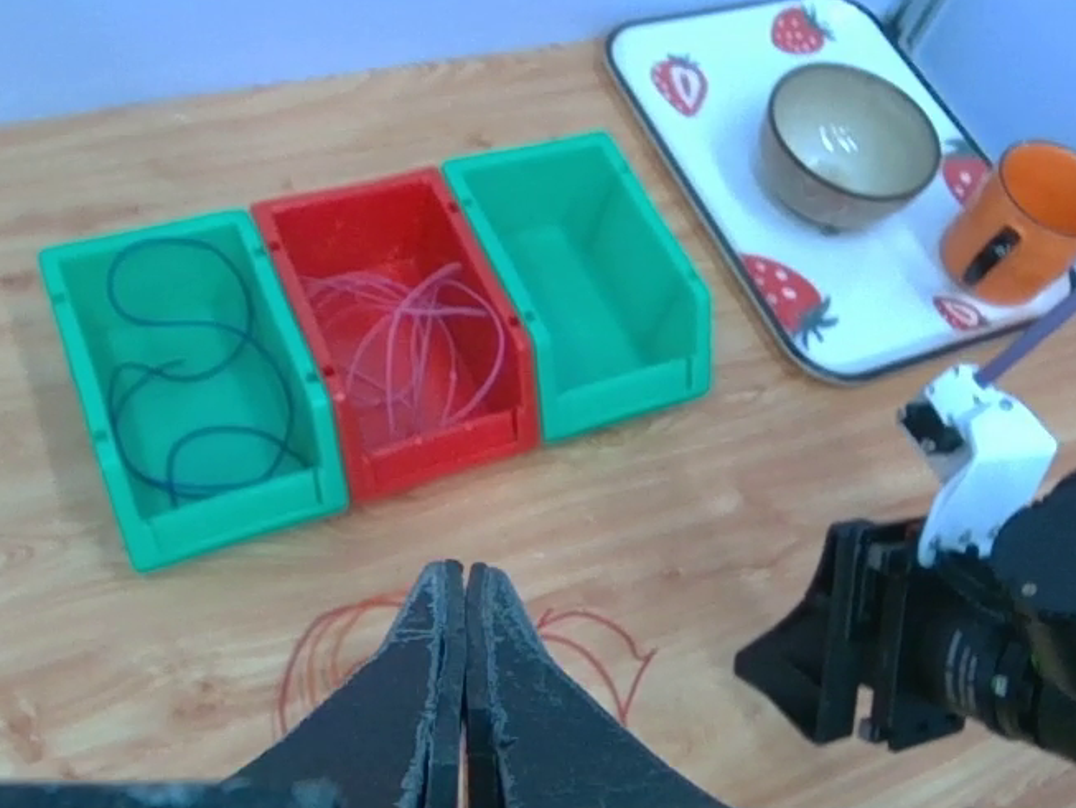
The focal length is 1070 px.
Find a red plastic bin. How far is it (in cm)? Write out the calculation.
Location: (432, 411)
Opposite edges: (358, 183), (457, 470)
Size in the image = √((457 - 358)² + (470 - 183)²) = 304 px
Real size ≈ 18.4 cm
Depth = focal length × real size / size in the image = 1070 × 18.4 / 304 = 64.8 cm
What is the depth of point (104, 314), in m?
0.620
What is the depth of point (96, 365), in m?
0.594
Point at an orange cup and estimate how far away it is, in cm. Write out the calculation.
Location: (1040, 213)
Opposite edges: (982, 183), (1070, 268)
Size in the image = √((1070 - 982)² + (268 - 183)²) = 122 px
Real size ≈ 8.4 cm
Depth = focal length × real size / size in the image = 1070 × 8.4 / 122 = 73.7 cm
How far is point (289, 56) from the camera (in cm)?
76.9
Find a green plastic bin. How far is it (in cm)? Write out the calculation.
Location: (600, 279)
Opposite edges: (543, 143), (644, 412)
Size in the image = √((644 - 543)² + (412 - 143)²) = 287 px
Real size ≈ 18.5 cm
Depth = focal length × real size / size in the image = 1070 × 18.5 / 287 = 69.0 cm
